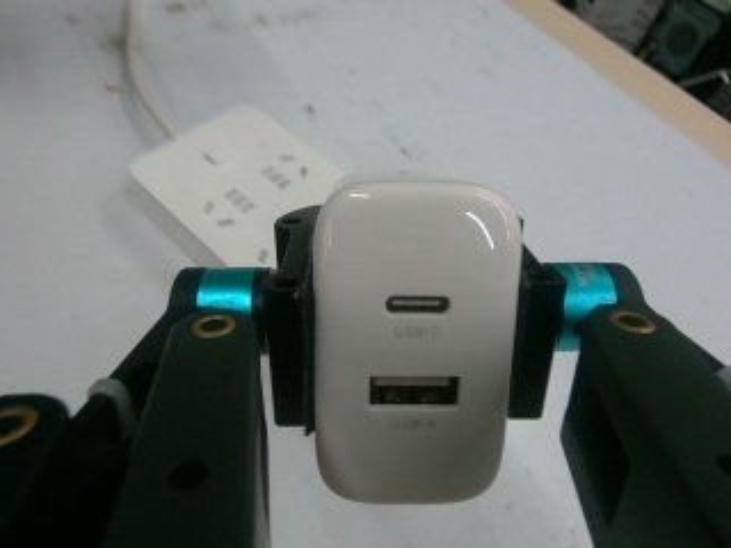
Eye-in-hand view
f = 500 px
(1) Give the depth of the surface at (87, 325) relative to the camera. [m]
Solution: 0.240
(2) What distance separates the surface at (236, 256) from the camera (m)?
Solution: 0.238
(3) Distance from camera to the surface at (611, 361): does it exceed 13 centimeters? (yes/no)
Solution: no
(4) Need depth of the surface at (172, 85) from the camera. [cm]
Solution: 35.1
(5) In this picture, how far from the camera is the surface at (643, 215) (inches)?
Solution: 12.8
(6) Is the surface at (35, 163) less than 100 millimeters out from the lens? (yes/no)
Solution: no
